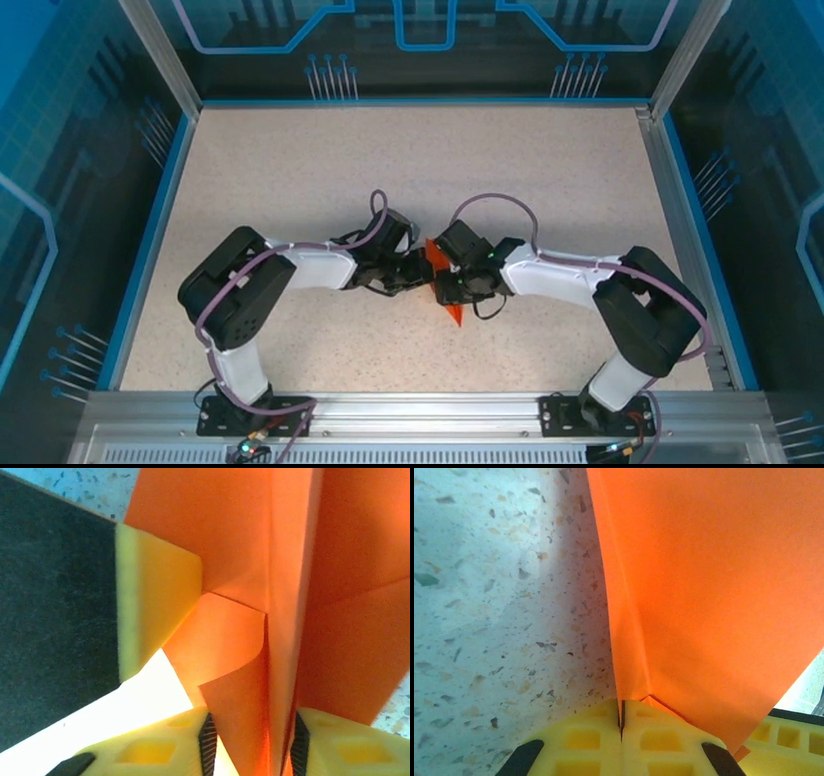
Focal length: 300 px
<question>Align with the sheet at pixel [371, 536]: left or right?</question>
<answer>Going by the photo, right.</answer>
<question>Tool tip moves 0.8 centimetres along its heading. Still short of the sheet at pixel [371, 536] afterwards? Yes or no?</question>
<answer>Yes</answer>
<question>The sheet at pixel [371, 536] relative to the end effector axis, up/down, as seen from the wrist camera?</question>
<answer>Approximately 5.3 centimetres up.</answer>
